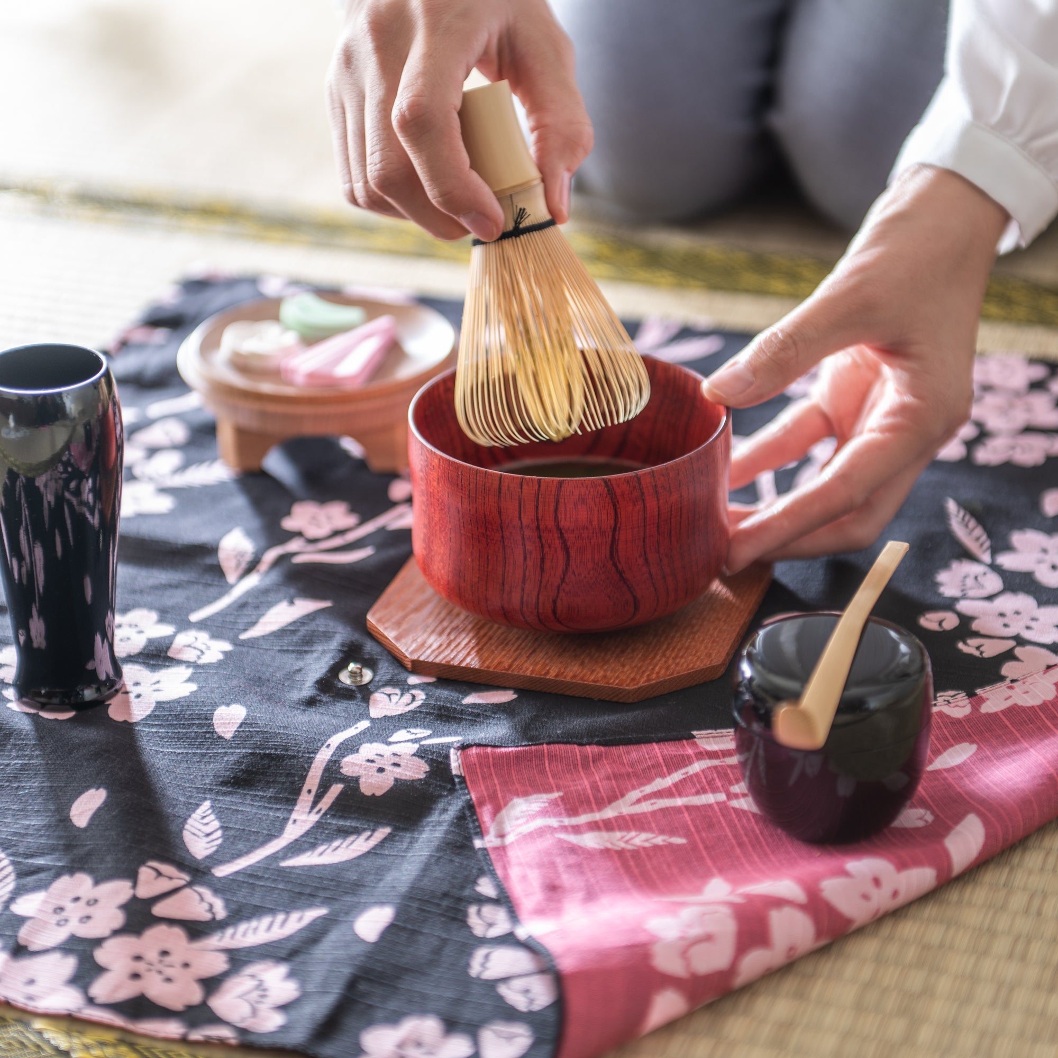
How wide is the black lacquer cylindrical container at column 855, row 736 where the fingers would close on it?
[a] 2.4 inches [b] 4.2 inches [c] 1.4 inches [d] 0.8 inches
[a]
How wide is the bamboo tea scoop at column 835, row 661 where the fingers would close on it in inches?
0.4 inches
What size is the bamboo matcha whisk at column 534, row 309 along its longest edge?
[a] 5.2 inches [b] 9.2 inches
[a]
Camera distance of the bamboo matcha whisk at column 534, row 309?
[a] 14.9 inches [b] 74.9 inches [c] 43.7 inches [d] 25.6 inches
[d]
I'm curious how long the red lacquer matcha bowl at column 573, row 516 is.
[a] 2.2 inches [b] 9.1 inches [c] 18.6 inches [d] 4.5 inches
[d]
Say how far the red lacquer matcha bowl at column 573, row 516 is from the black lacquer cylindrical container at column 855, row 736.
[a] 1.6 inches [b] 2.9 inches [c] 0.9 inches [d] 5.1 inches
[d]
